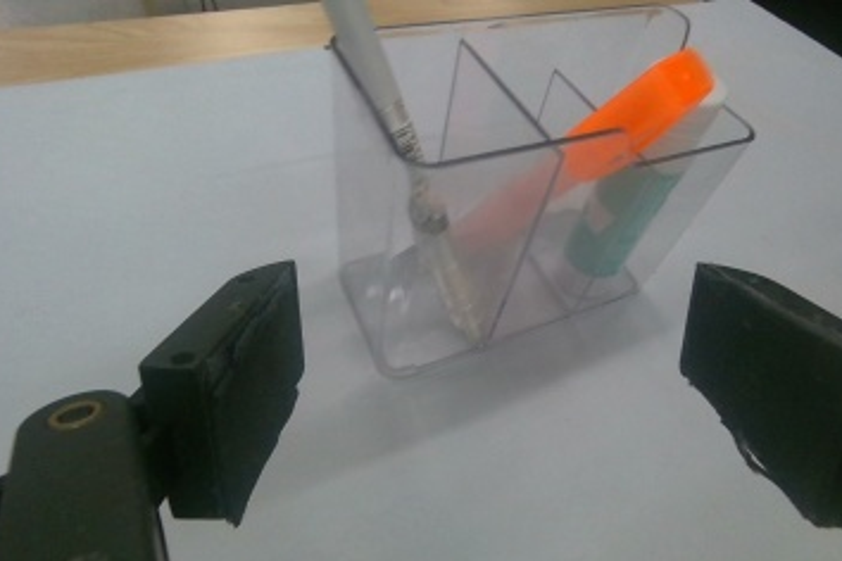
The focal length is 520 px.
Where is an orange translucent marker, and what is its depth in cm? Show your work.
Location: (652, 103)
Endpoints: (475, 244), (705, 64)
Size in pixels = √((705 - 475)² + (244 - 64)²) = 292 px
Real size ≈ 7.7 cm
Depth = focal length · real size / size in pixels = 520 · 7.7 / 292 = 13.7 cm
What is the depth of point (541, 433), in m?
0.188
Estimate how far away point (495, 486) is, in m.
0.175
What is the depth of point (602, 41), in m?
0.184
